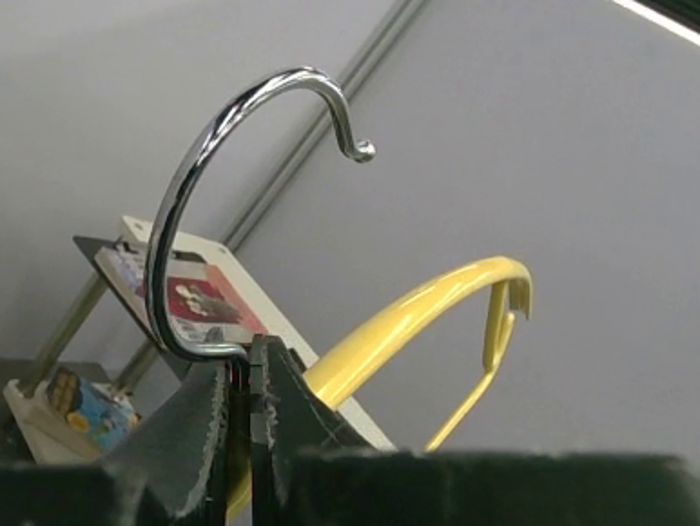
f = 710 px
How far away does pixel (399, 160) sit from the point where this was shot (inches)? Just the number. 42.2
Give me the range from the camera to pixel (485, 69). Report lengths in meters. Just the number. 1.022
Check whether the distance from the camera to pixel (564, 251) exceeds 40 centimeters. Yes.
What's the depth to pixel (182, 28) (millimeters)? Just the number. 857
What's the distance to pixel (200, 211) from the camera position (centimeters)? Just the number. 110.3
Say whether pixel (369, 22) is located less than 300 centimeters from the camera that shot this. Yes.
